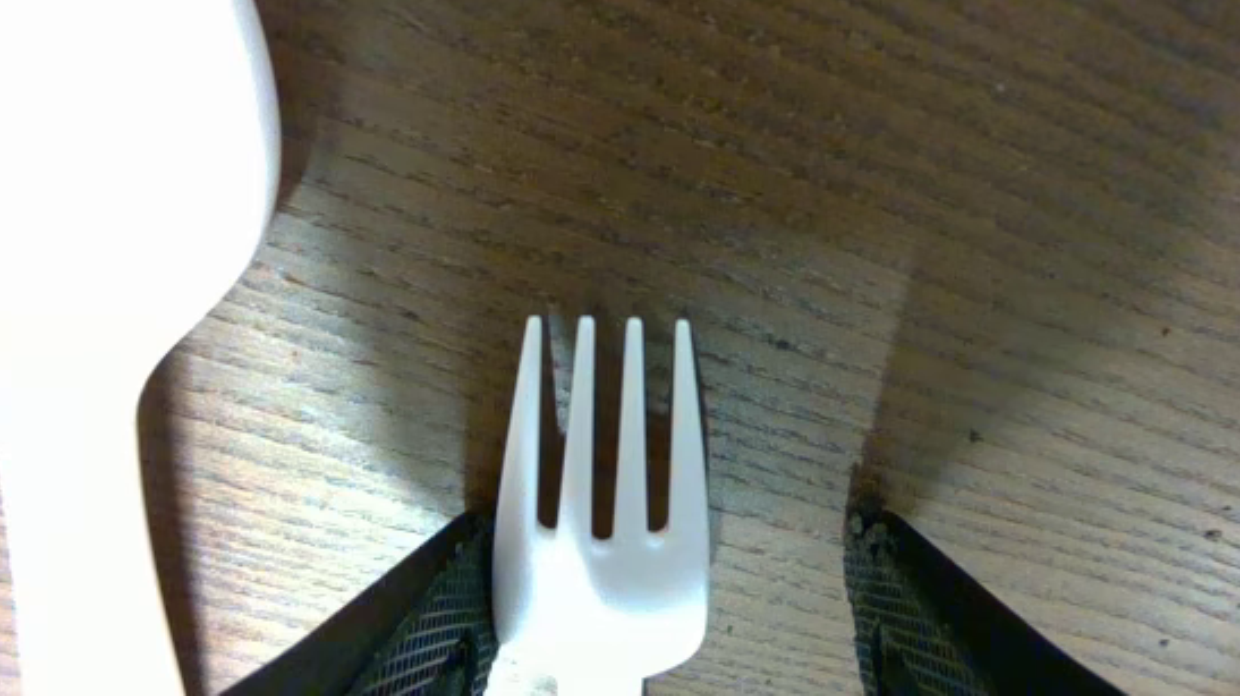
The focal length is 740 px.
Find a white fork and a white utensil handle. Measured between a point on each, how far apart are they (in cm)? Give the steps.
White fork: at (601, 601), depth ≈ 8.6 cm
White utensil handle: at (91, 624), depth ≈ 9.6 cm
Gap in the image plane ≈ 6.8 cm
Depth gap = 9.6 - 8.6 = 1.0 cm
Straight-line distance = √(gap in the image plane² + depth gap²) = √(6.8² + 1.0²) = 6.9 cm
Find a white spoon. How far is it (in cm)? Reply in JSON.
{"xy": [107, 96], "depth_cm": 5.8}
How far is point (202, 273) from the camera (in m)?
0.067
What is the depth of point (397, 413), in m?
0.085
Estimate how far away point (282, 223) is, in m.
0.073
